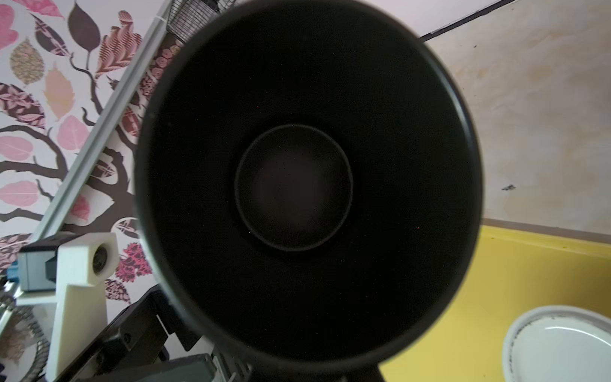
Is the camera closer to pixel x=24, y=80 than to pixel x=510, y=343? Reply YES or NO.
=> NO
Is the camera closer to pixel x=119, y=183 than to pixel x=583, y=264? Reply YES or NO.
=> NO
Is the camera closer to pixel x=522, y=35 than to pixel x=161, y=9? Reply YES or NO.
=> YES
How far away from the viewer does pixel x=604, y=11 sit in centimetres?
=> 26.3 centimetres
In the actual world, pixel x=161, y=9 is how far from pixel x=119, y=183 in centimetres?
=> 39.7 centimetres
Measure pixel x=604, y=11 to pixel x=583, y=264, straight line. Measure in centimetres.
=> 27.4 centimetres
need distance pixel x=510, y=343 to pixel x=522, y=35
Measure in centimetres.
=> 37.4 centimetres
